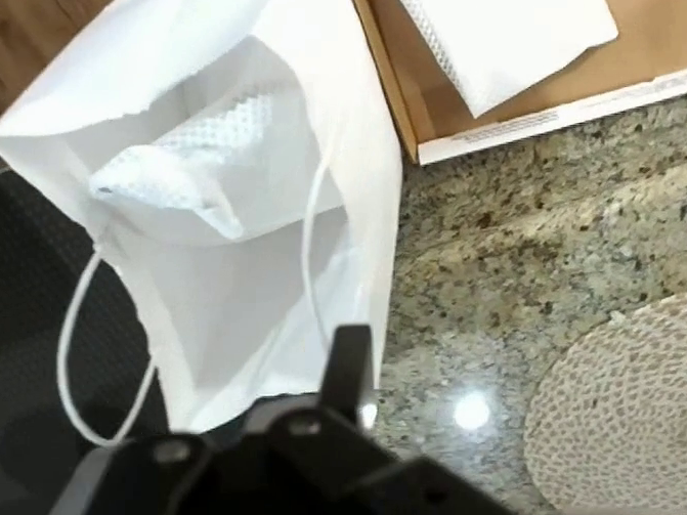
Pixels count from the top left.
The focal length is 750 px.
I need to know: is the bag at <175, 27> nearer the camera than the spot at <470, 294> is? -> Yes.
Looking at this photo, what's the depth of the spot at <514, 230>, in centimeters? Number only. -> 65.4
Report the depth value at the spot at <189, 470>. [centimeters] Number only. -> 10.5
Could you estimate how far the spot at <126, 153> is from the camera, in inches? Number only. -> 16.3
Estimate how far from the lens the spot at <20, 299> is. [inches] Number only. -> 71.6
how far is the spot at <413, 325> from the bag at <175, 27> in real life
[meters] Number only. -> 0.357
